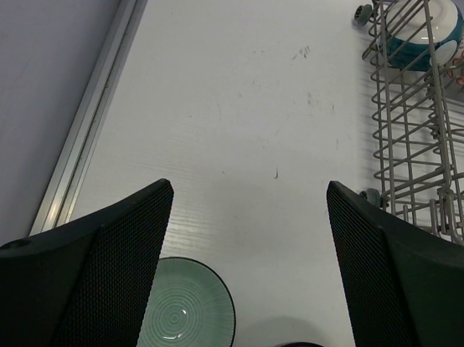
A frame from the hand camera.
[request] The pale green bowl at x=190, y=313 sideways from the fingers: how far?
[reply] left 2.4 inches
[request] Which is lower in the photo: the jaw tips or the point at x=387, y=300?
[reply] the point at x=387, y=300
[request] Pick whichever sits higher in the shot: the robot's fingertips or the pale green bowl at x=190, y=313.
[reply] the robot's fingertips
